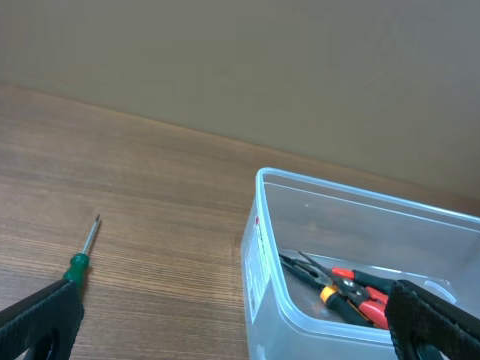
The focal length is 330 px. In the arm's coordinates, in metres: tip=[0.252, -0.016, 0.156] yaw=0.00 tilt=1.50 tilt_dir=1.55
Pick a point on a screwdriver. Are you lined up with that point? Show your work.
Screwdriver: pixel (80, 256)
Spot straight below the gripper: below the picture
Error right in the picture ≈ -0.095 m
Error up in the picture ≈ 0.143 m
Picture right, in the arm's axes = (cos(yaw), sin(yaw)) = (cos(0.00), sin(0.00)) = (1.000, 0.000)
Picture up, in the arm's axes = (-sin(yaw), cos(yaw)) = (0.000, 1.000)
Move = error right * picture right + error up * picture up = -0.095 * (1.000, 0.000) + 0.143 * (0.000, 1.000) = (-0.095, 0.143) m
New position = tip + move = (0.252, -0.016) + (-0.095, 0.143) = (0.157, 0.127) m
Length of the move = sqrt((-0.095)^2 + 0.143^2) = 0.172 m
Lined up (within 0.02 m)? 0.172 >= 0.02, so no
